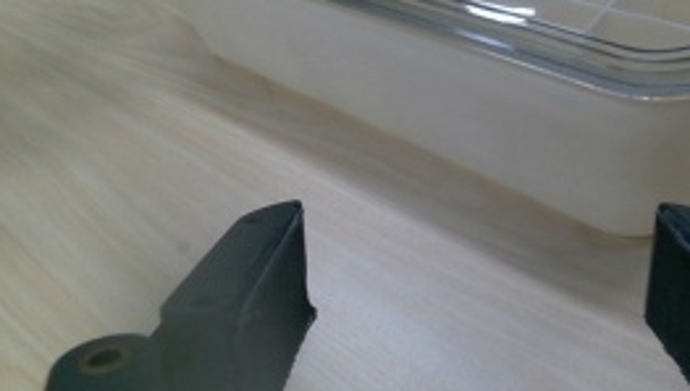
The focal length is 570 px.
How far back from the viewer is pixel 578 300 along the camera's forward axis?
0.185 metres

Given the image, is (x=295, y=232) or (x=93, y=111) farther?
(x=93, y=111)

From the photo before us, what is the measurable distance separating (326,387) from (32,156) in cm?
23.0

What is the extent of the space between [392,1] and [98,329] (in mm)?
172

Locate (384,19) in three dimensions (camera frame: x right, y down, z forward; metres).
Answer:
(0.013, -0.055, 0.179)

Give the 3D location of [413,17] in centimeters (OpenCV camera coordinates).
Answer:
(2.1, -5.4, 17.1)

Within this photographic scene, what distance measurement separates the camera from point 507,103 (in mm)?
174

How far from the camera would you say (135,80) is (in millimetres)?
354

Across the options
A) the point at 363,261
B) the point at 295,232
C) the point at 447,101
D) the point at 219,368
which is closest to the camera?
the point at 219,368

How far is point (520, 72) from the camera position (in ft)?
0.509

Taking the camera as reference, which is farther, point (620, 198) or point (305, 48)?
point (305, 48)

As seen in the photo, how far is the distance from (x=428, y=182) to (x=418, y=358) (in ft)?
0.252

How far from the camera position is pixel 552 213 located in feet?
0.687

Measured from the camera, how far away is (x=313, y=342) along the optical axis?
20.7 cm

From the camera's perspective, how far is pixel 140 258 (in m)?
0.260

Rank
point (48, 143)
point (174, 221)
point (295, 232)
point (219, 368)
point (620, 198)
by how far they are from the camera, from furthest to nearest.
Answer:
point (48, 143) > point (174, 221) > point (620, 198) > point (295, 232) > point (219, 368)

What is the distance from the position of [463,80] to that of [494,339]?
8.7cm

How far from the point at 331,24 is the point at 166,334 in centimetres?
16.3

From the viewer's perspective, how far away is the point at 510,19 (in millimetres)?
154

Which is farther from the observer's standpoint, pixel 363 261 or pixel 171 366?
pixel 363 261

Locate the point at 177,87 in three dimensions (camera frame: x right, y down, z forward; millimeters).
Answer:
(-92, -60, 336)

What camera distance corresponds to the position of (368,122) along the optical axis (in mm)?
259

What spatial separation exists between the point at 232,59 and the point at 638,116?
229mm
